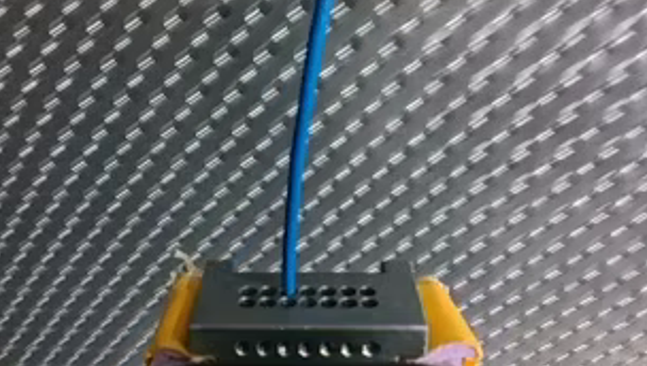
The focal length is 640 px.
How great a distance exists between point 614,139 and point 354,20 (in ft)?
0.450

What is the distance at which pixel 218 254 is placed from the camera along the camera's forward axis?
390 mm

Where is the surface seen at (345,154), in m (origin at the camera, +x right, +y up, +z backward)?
(0.012, 0.015, -0.338)

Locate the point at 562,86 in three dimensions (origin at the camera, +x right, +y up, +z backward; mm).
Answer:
(110, 44, -302)

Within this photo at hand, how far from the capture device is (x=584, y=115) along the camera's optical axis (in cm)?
30.9

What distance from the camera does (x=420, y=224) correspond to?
35.8 centimetres

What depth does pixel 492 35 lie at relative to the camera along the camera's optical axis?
0.293m

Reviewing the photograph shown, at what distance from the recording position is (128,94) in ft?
1.099

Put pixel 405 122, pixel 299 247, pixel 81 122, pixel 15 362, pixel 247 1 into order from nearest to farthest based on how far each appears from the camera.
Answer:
pixel 247 1
pixel 405 122
pixel 81 122
pixel 299 247
pixel 15 362

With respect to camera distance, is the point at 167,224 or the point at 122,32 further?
the point at 167,224

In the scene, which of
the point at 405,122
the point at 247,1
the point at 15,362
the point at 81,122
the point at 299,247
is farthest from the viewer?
the point at 15,362

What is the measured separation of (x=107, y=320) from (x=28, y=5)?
223mm

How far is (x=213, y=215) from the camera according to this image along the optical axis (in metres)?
0.373

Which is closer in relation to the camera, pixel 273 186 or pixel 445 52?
pixel 445 52

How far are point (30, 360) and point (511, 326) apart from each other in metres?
0.351

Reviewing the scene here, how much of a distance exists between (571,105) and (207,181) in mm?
192

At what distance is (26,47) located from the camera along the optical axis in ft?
1.063

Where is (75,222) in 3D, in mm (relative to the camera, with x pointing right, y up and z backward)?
(-153, -24, -390)

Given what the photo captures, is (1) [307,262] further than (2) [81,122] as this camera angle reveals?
Yes

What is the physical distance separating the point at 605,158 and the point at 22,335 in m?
0.405

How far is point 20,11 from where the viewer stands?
0.313 metres

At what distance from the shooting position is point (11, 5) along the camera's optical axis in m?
0.312

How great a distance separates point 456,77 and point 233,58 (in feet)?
0.353
